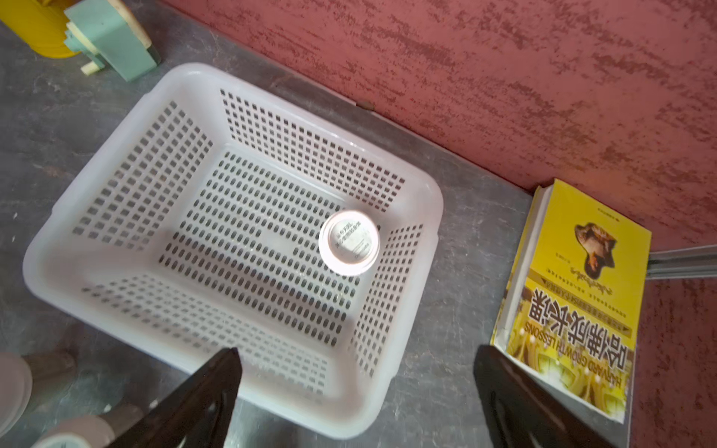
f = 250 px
- Should the hand be moved left or right to match up with the white perforated basket at x=173, y=251?
- Left!
- Along the gripper's pointing direction, would the white perforated basket at x=173, y=251 lie beyond a 20 in advance? (Y/N)
- N
